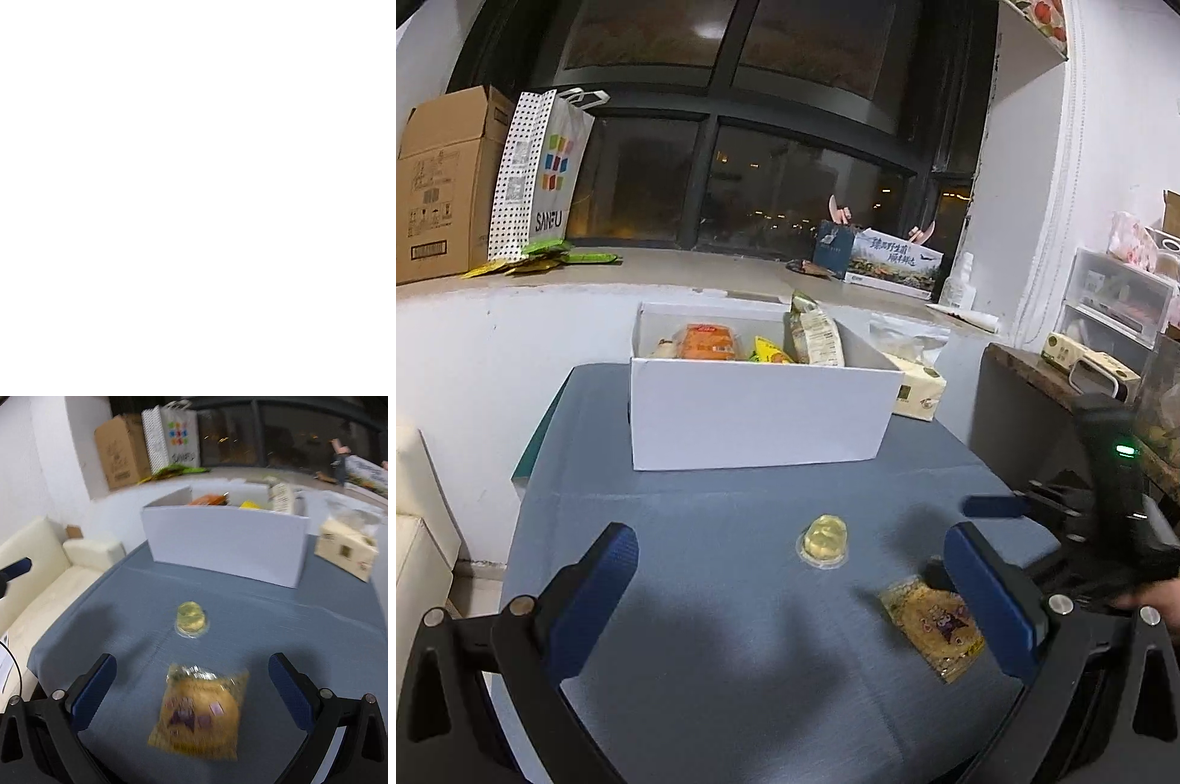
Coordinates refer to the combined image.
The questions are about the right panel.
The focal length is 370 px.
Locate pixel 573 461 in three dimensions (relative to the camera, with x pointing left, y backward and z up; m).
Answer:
(0.221, -0.333, -0.068)

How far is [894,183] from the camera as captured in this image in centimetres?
110.4

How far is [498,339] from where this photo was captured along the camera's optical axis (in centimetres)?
46.0

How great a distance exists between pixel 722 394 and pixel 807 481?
133 mm

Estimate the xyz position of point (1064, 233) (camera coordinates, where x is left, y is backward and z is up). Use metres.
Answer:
(-0.682, -0.672, 0.411)

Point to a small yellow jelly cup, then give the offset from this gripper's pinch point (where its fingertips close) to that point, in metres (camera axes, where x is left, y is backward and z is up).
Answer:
(825, 539), offset (-0.030, -0.166, -0.079)

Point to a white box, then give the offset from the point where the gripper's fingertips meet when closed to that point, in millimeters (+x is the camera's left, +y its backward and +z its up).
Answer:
(759, 407), offset (29, -227, 28)

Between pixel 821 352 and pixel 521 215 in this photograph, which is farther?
pixel 521 215

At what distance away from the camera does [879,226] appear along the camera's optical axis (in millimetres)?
1163

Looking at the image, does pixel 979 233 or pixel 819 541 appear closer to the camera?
pixel 819 541

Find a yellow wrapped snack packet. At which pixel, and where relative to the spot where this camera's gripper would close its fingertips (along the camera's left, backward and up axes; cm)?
(933, 625), offset (-10.8, -9.4, -12.9)

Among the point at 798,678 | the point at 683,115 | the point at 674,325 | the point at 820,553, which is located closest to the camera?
the point at 798,678

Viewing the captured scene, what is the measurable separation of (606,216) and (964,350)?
1026mm

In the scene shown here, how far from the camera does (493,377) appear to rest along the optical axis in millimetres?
480

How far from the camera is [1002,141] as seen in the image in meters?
0.75

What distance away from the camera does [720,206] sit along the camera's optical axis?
0.99 m

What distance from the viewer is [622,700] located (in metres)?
0.15

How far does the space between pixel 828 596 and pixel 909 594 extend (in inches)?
2.55

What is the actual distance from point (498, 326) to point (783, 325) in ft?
1.52

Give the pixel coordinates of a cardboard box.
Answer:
[446, 188]

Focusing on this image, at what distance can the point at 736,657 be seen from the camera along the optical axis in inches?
7.76

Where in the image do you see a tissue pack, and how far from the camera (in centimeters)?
[916, 392], 55.4 centimeters

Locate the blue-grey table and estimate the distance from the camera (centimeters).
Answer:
[692, 634], 20.6 centimeters
